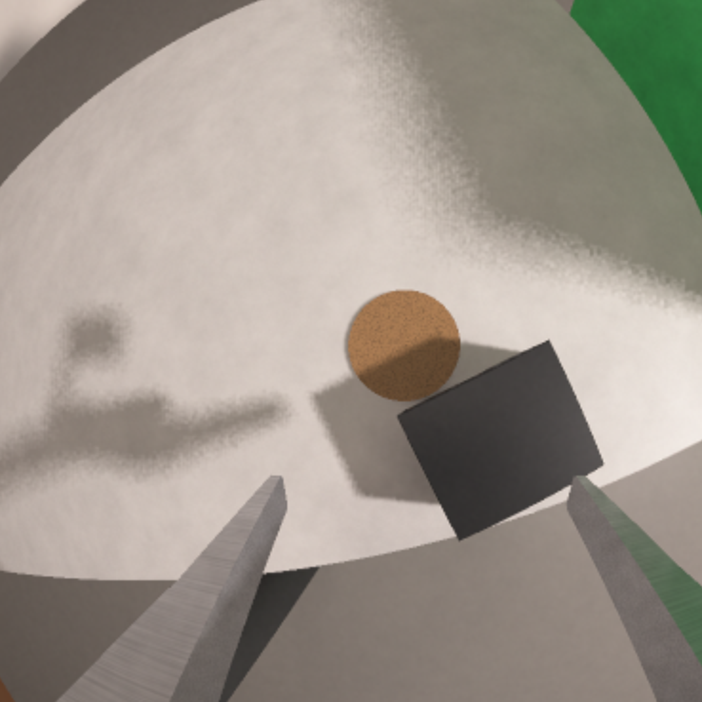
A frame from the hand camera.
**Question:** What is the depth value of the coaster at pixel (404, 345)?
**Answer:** 11.4 in

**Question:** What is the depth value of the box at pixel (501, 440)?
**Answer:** 7.9 in

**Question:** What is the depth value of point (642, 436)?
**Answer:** 9.5 in

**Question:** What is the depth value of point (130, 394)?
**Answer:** 13.8 in

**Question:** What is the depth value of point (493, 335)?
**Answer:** 11.0 in

